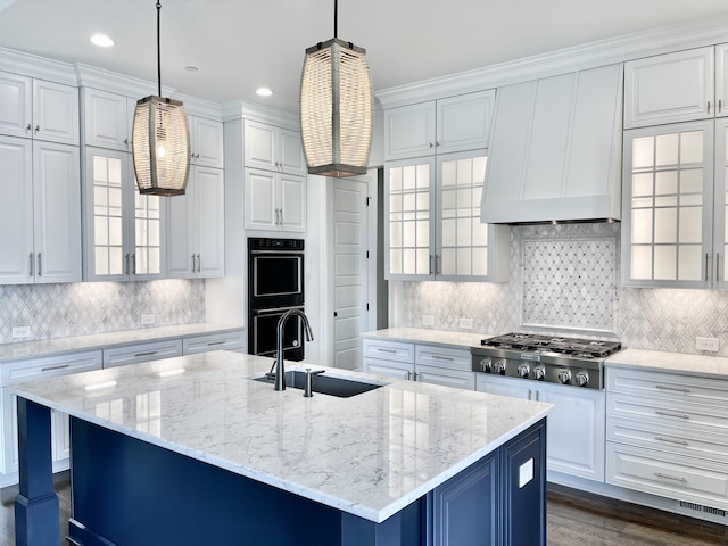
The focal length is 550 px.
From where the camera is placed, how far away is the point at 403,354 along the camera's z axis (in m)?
4.48

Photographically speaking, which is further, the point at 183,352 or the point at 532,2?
the point at 183,352

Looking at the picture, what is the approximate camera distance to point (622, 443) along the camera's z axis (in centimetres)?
345

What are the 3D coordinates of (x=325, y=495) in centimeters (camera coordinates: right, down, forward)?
(-10, 58, 143)

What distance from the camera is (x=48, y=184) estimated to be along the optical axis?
3996mm

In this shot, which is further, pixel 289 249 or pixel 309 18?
pixel 289 249

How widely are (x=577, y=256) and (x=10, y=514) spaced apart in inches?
163

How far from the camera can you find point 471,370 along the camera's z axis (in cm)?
406

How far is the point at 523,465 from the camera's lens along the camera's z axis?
2246 millimetres

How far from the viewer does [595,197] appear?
3.65 metres

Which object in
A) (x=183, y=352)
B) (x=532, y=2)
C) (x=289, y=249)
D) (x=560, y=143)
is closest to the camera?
(x=532, y=2)

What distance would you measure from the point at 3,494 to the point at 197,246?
236cm

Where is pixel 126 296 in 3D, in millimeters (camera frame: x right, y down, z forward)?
(-2071, 204, 4789)

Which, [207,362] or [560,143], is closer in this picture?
[207,362]

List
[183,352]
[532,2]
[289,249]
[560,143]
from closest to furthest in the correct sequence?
1. [532,2]
2. [560,143]
3. [183,352]
4. [289,249]

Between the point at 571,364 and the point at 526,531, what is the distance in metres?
1.52

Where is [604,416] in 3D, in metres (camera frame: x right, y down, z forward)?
(1.53, 0.92, 3.50)

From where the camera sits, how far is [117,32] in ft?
11.4

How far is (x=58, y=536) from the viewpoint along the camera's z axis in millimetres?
2754

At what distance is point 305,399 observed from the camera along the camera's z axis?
2414 mm

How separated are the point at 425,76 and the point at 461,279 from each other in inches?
65.3

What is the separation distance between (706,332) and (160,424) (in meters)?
3.44

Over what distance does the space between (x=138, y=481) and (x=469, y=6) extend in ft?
10.0
